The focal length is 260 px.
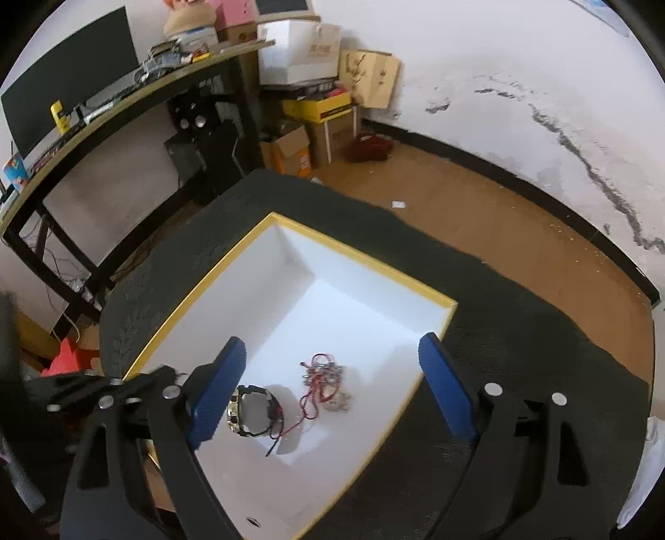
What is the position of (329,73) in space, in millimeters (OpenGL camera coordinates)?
(-25, 1100, -1092)

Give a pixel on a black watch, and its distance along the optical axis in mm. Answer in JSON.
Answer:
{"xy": [252, 409], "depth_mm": 271}

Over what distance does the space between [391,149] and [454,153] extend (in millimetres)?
385

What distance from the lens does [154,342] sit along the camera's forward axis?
0.731ft

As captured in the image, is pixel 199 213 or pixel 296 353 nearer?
pixel 296 353

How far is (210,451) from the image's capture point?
23.8cm

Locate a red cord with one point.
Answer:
[318,379]

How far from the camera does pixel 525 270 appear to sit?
872 millimetres

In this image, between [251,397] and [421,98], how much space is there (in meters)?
1.533

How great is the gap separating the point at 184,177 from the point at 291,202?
939 mm

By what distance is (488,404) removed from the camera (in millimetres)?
62

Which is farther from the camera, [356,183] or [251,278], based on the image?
[356,183]

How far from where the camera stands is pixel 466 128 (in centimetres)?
109.1

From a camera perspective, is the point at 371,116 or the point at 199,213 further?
the point at 371,116

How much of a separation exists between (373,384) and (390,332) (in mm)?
72

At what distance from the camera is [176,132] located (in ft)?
3.079

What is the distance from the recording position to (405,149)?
4.558ft

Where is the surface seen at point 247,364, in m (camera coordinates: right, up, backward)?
(-0.113, -0.122, -0.307)

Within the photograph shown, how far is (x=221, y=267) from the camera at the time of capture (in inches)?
10.85
